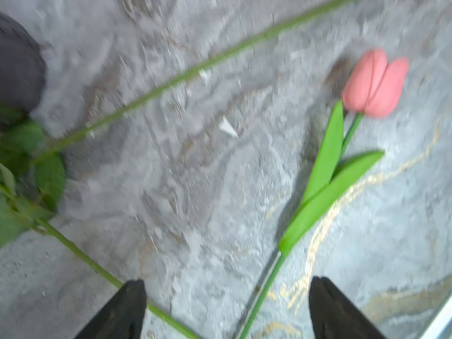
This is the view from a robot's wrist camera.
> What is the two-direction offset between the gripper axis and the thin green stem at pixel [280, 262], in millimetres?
Move 46 mm right and 87 mm down.
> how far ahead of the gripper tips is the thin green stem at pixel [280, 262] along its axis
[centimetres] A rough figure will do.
8 cm from the fingertips.
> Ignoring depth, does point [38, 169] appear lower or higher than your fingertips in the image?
In the image, point [38, 169] appears higher than the fingertips.
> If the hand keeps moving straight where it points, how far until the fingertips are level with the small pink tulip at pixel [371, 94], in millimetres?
I'd say 107 mm.
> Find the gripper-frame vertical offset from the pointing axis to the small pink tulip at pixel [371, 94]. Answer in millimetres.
It's 43 mm up in the gripper's frame.
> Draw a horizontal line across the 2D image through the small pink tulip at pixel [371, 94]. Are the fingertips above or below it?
In the 2D image, the fingertips are below the small pink tulip at pixel [371, 94].
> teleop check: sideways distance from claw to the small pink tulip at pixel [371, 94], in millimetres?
102 mm right, more or less.
